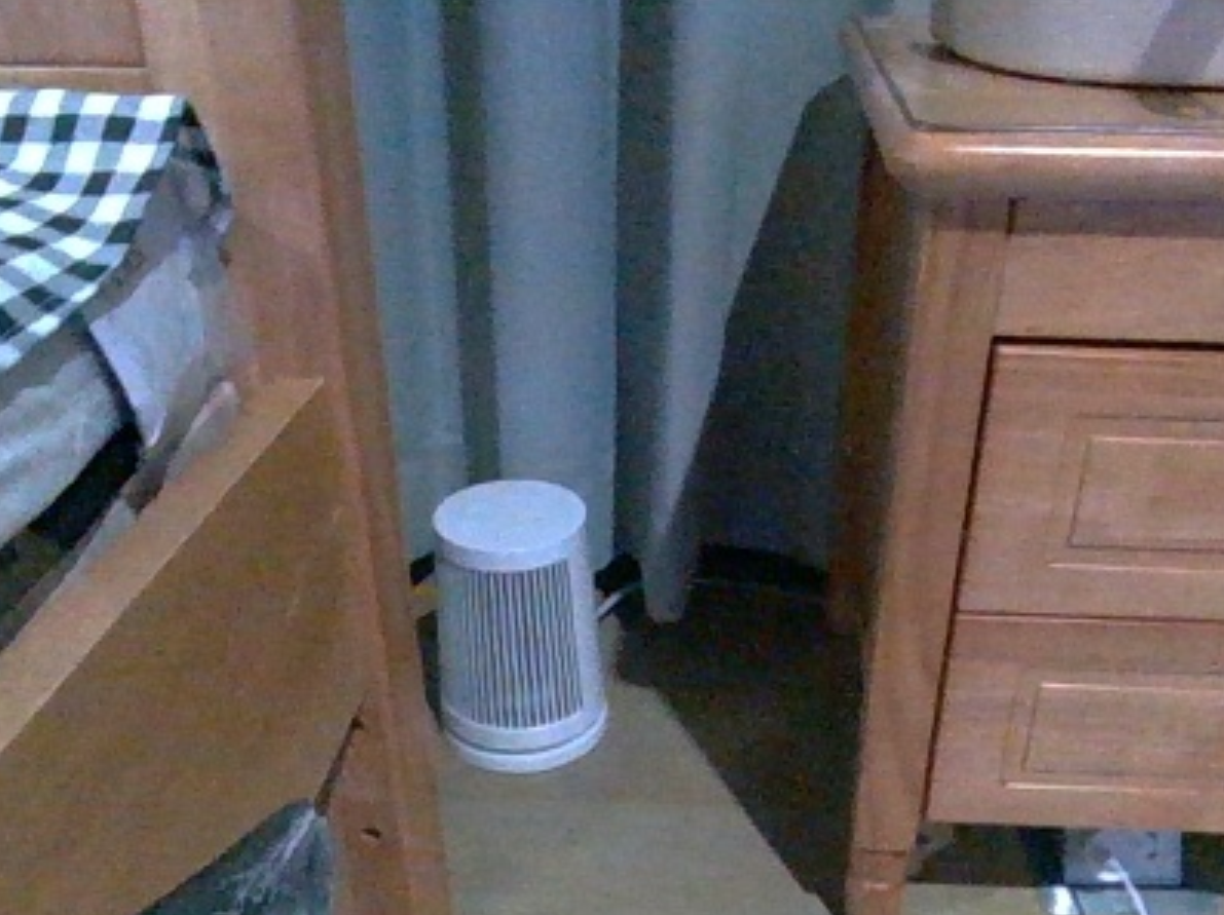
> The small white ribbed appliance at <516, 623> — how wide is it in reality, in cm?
Roughly 11.6 cm
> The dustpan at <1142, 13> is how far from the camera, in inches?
Roughly 23.3 in
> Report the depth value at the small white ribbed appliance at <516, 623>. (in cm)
Roughly 86.7 cm
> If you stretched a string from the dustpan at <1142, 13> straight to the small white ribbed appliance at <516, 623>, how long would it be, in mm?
Roughly 535 mm
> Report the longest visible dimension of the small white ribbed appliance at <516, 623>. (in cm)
Roughly 22.0 cm
